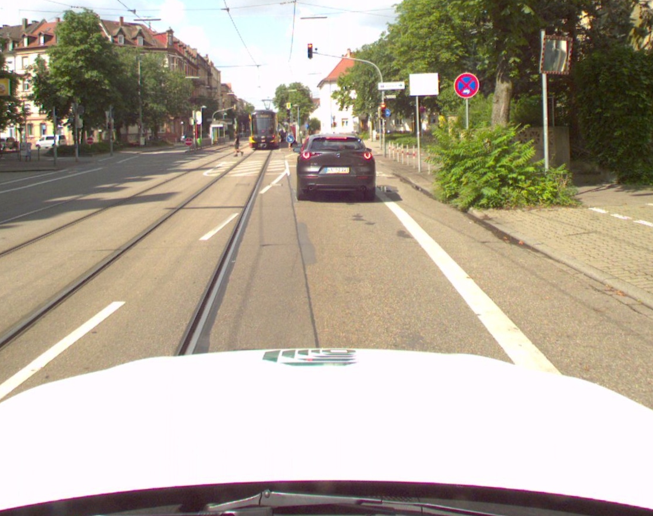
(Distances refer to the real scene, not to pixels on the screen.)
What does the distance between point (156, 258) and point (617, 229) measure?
6600 millimetres

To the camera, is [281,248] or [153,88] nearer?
[281,248]

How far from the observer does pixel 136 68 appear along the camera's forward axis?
67840 millimetres

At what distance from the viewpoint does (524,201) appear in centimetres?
1129

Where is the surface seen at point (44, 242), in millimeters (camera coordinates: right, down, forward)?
(-4124, -219, 8282)

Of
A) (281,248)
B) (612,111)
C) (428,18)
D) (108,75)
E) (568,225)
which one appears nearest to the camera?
(281,248)

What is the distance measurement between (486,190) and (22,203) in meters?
11.0

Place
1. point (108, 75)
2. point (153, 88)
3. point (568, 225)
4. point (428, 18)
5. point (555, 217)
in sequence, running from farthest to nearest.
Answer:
point (153, 88) > point (108, 75) > point (428, 18) > point (555, 217) > point (568, 225)

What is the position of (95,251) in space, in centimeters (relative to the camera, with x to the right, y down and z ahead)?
(-307, -9, 758)

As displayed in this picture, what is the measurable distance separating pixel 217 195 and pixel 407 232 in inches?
247

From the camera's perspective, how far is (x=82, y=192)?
15.7 meters

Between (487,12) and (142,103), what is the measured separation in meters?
64.9

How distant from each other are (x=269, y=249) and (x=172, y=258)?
1242 millimetres

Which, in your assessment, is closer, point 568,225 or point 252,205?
point 568,225

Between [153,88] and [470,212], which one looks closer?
[470,212]

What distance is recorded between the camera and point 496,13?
1133 centimetres

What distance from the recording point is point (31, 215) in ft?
36.5

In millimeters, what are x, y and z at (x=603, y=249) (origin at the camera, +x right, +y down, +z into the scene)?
(3522, -150, 7653)

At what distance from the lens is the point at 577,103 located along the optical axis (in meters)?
14.5

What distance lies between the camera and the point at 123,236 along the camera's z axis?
8626 mm

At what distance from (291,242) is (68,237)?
139 inches

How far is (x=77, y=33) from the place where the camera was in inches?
1876

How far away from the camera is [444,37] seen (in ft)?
116
